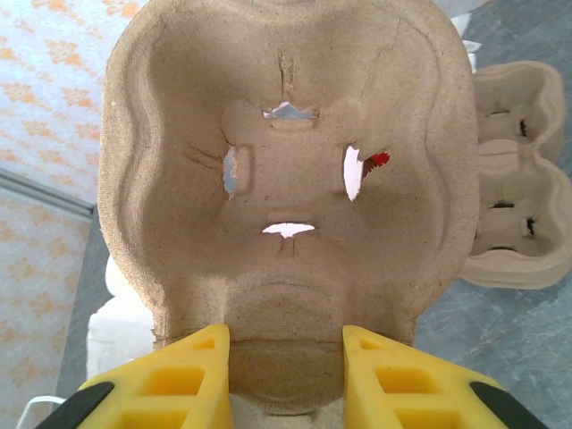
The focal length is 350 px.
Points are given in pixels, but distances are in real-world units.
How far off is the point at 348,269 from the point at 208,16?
0.284 ft

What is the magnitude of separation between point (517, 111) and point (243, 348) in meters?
0.37

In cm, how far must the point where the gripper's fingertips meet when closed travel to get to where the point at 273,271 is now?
2.0

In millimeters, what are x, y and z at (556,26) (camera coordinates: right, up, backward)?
(327, 227, -426)

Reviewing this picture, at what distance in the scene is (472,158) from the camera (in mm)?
93

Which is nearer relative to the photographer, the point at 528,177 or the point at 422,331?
the point at 528,177

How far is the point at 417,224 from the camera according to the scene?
0.10m

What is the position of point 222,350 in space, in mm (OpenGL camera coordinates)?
(-15, -30, -76)

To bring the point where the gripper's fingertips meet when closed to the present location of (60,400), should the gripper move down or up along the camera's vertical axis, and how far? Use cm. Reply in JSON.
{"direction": "down", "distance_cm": 34.2}

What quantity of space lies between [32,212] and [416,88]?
39.54 inches

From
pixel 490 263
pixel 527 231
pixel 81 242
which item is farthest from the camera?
pixel 81 242

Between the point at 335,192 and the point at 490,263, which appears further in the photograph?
the point at 490,263

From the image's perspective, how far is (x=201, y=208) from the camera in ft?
0.39

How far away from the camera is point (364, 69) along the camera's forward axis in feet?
0.38

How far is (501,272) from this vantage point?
0.28 metres

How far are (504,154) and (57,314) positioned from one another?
3.156ft

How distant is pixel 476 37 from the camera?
0.48 m

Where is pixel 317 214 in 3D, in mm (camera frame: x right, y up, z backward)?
(10, -1, -129)

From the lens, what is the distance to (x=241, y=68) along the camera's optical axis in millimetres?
121

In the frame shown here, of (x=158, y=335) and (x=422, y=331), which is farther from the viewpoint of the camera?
(x=422, y=331)

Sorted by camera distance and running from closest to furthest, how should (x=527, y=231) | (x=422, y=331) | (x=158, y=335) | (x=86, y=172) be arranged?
1. (x=158, y=335)
2. (x=527, y=231)
3. (x=422, y=331)
4. (x=86, y=172)

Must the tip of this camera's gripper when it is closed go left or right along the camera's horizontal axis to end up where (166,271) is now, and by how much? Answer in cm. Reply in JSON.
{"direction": "left", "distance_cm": 3.5}

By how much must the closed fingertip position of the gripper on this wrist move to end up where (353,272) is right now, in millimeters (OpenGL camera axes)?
(18, 18, -8)

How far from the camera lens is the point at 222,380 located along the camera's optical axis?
65 mm

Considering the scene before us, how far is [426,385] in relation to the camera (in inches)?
2.71

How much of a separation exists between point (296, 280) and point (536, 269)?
9.99 inches

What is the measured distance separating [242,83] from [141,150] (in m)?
0.05
